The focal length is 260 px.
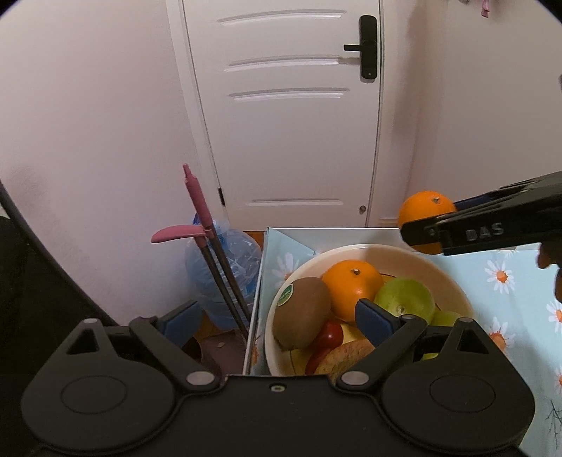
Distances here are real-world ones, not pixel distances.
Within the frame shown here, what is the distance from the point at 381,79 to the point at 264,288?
3.348 ft

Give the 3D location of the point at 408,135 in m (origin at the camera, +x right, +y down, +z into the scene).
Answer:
(0.580, -0.481, 0.999)

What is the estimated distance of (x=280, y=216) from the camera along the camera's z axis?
140.3 centimetres

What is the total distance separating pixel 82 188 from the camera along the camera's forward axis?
0.484m

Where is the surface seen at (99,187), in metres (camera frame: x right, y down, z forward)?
(-0.457, -0.143, 0.548)

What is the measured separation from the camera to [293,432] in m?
0.044

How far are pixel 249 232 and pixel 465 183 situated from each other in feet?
3.720

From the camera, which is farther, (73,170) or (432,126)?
(432,126)

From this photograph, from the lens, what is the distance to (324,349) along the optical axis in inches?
7.96

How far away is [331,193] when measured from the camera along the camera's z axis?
126.9cm

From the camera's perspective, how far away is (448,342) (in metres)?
0.070

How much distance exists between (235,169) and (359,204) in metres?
0.646

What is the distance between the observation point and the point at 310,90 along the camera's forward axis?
3.024 feet

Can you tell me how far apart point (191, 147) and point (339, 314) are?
108.6 cm

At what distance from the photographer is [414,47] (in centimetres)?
71.7

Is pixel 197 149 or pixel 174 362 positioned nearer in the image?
pixel 174 362

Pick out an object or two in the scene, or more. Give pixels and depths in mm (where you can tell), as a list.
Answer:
- orange (351, 285): 217 mm
- bowl (450, 284): 225 mm
- water bottle (239, 260)
- door (292, 116): 1010 mm
- kiwi (302, 313): 192 mm

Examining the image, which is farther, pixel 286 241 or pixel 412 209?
pixel 286 241
